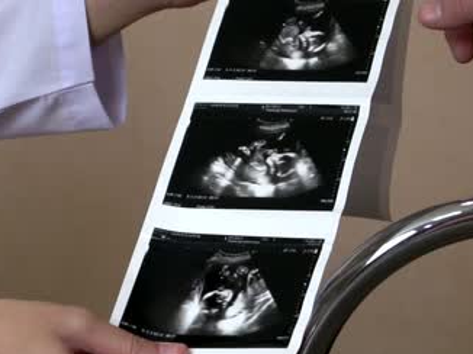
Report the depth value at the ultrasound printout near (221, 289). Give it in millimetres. 1104 millimetres.
